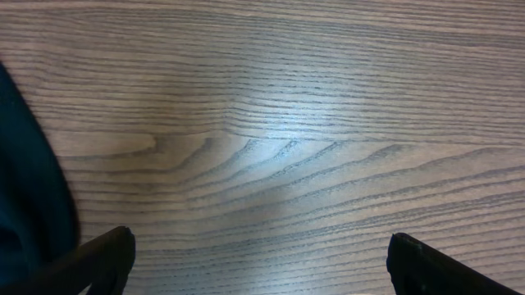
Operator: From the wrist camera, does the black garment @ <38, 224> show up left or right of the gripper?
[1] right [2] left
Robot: [2] left
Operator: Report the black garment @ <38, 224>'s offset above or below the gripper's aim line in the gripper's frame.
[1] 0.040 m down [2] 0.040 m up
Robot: [1] 0.040 m down
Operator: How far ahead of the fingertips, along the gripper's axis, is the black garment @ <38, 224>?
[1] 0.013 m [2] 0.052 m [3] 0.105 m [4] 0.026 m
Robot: [2] 0.052 m
